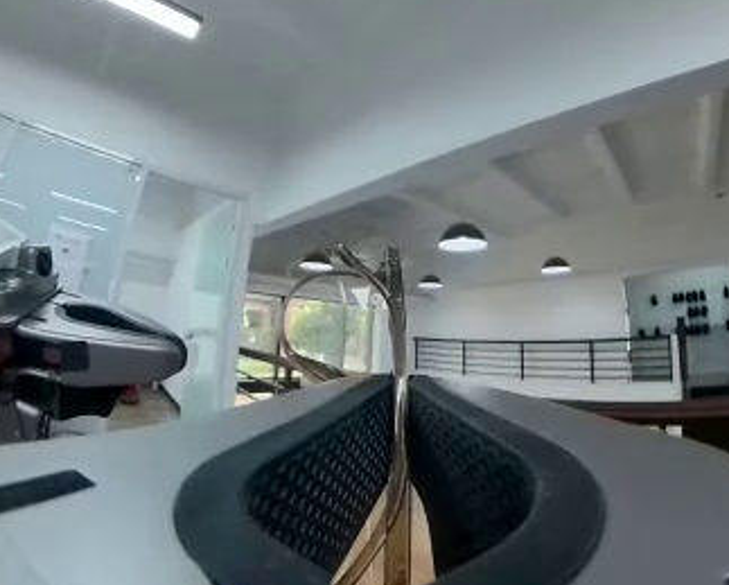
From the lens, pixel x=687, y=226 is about four hundred fifty-six centimetres away.
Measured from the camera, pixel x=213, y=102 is two hundred ninety-three centimetres away.
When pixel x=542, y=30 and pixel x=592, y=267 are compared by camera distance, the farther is pixel x=592, y=267.
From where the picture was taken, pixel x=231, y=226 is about three hundred twenty centimetres away.
